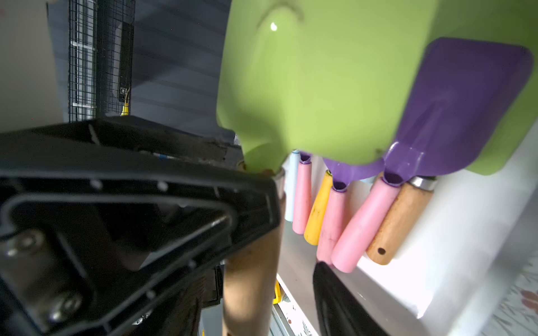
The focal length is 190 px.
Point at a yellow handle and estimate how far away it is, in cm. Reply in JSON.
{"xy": [312, 230], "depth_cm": 23.5}
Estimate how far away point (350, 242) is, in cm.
17.9
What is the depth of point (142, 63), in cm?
49.8
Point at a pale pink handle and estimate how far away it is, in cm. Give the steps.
Pixel: (361, 229)
Edges: (337, 269), (388, 184)
Span in pixels = √((388 − 337)² + (269 − 184)²) = 99 px
Physical span ≈ 9.5 cm
Depth = focal length × physical span ÷ span in pixels = 190 × 9.5 ÷ 99 = 18.2 cm
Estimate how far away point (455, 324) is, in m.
0.144
